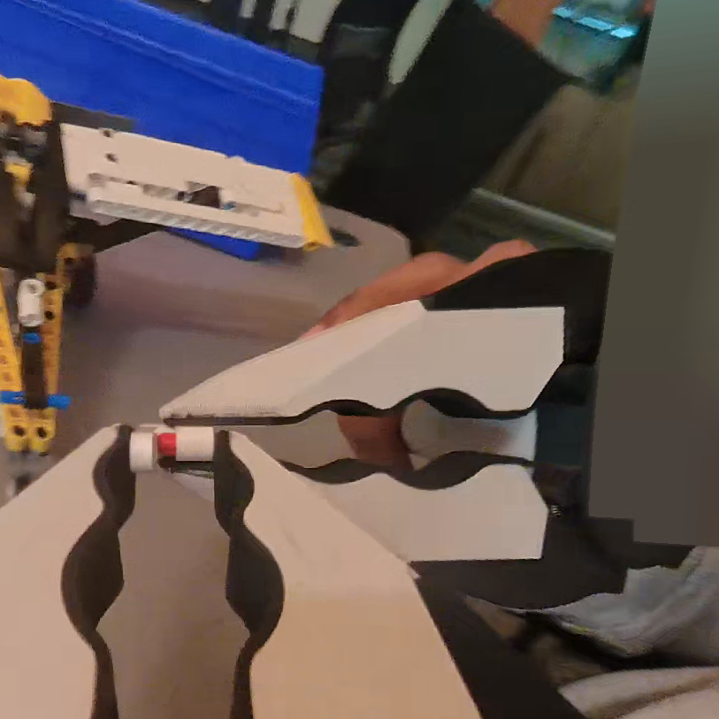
Of the part-built plane seen at (8, 169) and the small white-and-red connector seen at (169, 447), the more distant from the viewpoint is the part-built plane.
Comparing how far the point at (63, 513) and the point at (710, 623) are from the camera, the farther is the point at (710, 623).
Of the point at (179, 467) and the point at (368, 437), the shallower in depth is the point at (179, 467).
The segment joining the point at (63, 513) and the small white-and-red connector seen at (169, 447) has a length of 0.046 metres.
